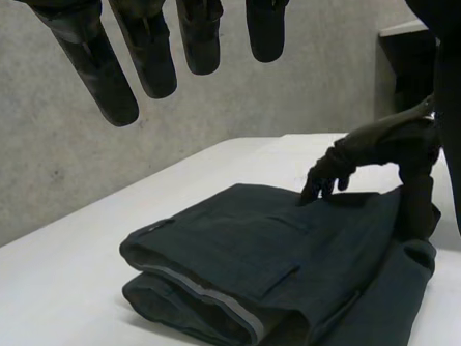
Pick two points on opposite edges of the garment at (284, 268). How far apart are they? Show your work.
Real span ≈ 27.3 cm
Edge pixels: (120, 251), (425, 284)
Apparent span = √((425 - 120)² + (284 - 251)²) = 307 px
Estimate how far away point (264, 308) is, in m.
0.291
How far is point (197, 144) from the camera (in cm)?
97.2
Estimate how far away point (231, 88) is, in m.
1.043
